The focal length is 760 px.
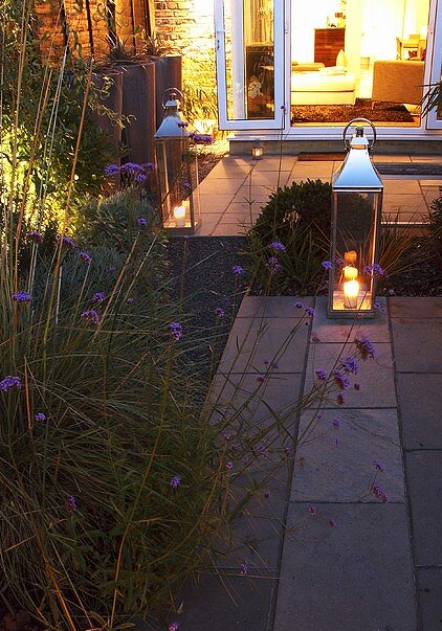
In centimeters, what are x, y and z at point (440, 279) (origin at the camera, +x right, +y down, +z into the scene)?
(137, -22, 475)

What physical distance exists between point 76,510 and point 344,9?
39.9ft

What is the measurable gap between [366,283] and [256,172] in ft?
13.8

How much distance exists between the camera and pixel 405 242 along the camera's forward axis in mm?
4808

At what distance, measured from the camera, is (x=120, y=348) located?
265 centimetres

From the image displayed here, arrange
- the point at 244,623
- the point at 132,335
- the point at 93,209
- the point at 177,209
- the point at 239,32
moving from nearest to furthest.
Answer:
1. the point at 244,623
2. the point at 132,335
3. the point at 93,209
4. the point at 177,209
5. the point at 239,32

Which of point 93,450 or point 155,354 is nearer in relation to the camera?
point 93,450

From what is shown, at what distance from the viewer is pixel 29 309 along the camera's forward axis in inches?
102

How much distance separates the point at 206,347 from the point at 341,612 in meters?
1.70

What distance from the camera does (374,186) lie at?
3.94 meters

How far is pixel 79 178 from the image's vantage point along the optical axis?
17.3ft

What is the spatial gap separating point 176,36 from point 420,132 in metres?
3.15

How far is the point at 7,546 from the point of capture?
202 centimetres

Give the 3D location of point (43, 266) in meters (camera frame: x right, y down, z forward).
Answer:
(-0.78, -0.21, 3.51)

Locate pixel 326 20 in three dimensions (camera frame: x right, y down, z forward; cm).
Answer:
(171, -467, 1280)

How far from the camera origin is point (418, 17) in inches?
490

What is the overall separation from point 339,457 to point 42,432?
1226 mm

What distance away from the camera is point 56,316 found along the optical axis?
2.53 metres

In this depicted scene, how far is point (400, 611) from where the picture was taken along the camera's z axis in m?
2.11

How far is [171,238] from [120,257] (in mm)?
1636

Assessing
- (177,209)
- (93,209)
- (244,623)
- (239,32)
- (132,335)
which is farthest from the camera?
(239,32)

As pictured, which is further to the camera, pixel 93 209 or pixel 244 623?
pixel 93 209

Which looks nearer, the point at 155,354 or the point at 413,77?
the point at 155,354
